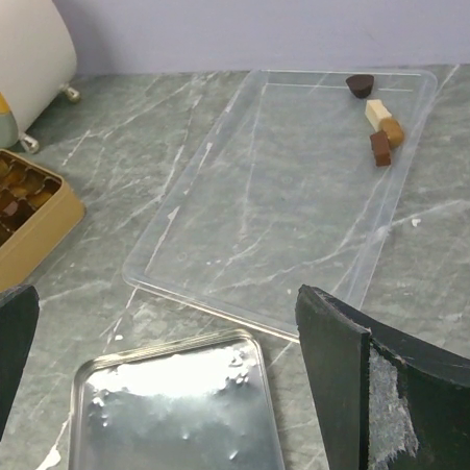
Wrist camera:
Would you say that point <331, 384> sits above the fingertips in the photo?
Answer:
no
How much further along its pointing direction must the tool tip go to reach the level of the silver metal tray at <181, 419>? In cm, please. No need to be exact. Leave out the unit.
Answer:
5
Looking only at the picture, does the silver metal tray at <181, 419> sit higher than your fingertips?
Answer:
no
